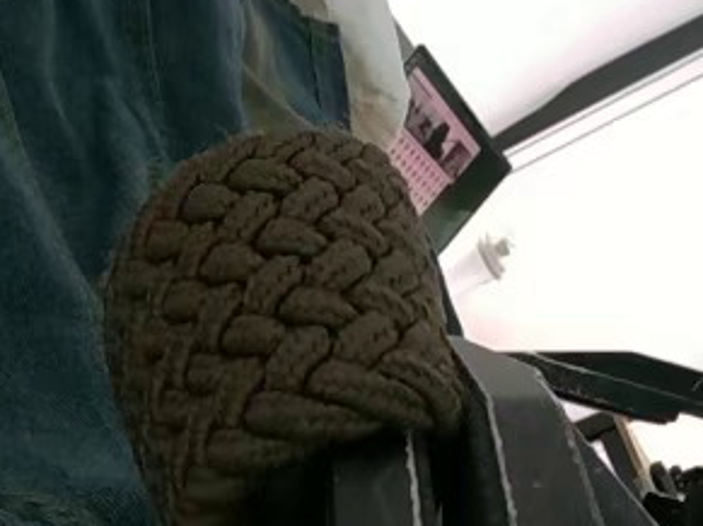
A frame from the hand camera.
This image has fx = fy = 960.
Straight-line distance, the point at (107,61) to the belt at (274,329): 21.4 cm.
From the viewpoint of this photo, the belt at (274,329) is 7.6 cm away.
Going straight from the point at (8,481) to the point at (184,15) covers 20.5 cm.
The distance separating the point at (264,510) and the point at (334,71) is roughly 54.5 cm.
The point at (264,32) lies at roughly 50.3 cm from the camera.
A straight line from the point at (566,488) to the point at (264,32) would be 45.9 cm long.
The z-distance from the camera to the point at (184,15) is 31.8 cm.
